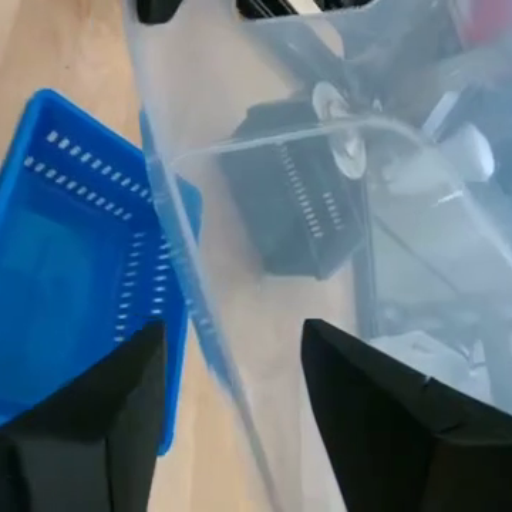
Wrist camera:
Question: Before grasping the blue basket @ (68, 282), should you move the gripper right? Answer in JSON.
Answer: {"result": false}

Question: Question for the scene: gripper goes 10 in ahead in its facing direction — is the blue basket still beyond it? Answer in JSON.
Answer: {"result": false}

